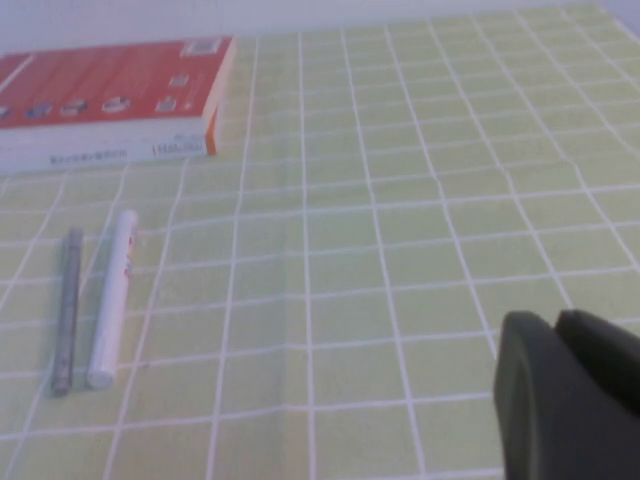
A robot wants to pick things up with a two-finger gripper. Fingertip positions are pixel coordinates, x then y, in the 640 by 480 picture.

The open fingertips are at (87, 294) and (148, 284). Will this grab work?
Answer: Yes

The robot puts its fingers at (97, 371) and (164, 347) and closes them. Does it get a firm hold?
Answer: No

